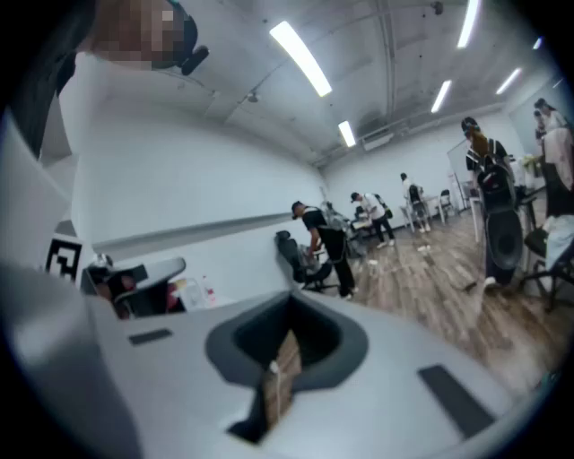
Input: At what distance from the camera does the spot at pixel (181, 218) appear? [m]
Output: About 1.07 meters.
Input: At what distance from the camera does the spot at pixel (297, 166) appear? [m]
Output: About 3.44 meters.
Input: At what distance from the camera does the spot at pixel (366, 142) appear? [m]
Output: About 3.31 meters.
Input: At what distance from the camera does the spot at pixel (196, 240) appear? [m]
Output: About 1.22 meters.
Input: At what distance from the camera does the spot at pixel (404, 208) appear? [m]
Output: About 3.09 meters.
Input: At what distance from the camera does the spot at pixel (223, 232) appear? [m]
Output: About 1.49 meters.
